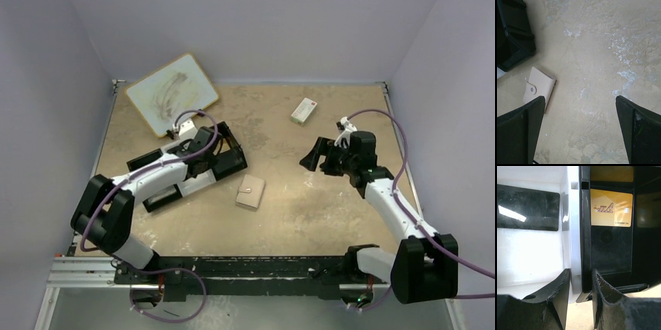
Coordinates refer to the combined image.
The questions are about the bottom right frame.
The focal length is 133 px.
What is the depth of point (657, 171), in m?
0.159
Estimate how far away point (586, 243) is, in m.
0.136
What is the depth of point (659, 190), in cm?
17.3
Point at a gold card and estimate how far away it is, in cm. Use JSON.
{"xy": [611, 207], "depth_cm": 21.6}
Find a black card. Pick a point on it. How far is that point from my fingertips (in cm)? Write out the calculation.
Where the fingertips would meet: pixel (581, 271), depth ≈ 14.8 cm
Black card: pixel (525, 207), depth ≈ 18.2 cm
Forward = object depth - fingertip depth = 18.2 - 14.8 = 3.4 cm
Right of the fingertips ≈ -7.9 cm
Down from the fingertips ≈ -8.3 cm
Distance = sqrt(forward^2 + right^2 + down^2) = sqrt(3.4^2 + (-7.9)^2 + (-8.3)^2) = 12.0 cm
